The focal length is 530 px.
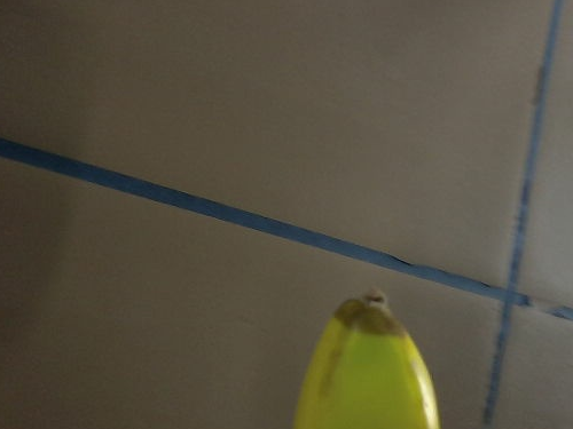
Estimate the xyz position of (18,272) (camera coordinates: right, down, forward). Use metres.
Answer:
(-0.151, 0.033, 0.310)

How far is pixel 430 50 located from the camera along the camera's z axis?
1.353ft

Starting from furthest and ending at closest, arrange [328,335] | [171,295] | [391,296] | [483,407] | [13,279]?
[483,407] > [391,296] > [171,295] > [13,279] > [328,335]

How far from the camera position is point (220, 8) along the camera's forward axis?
1.152 ft

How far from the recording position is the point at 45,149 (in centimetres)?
31.5

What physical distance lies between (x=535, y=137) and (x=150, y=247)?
0.335 metres

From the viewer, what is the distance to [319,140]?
37.8cm

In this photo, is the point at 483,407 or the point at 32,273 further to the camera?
the point at 483,407

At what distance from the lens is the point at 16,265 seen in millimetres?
310

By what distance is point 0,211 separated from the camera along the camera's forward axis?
307 millimetres

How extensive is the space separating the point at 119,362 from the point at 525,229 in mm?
338

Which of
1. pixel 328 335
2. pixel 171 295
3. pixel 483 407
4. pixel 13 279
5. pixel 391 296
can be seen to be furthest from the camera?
pixel 483 407

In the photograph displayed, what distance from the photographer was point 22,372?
1.021 feet

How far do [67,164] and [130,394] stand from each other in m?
0.144

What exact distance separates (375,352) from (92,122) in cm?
26.1

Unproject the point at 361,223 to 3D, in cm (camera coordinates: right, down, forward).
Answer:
(5.5, 0.7, 39.0)

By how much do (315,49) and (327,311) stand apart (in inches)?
7.36

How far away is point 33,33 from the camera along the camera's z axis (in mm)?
312

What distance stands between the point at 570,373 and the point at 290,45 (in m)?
0.378

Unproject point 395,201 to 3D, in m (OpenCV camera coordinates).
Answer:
(0.083, -0.010, 0.402)

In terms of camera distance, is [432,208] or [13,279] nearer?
[13,279]

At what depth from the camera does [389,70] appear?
1.307 feet

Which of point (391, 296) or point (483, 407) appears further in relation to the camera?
point (483, 407)
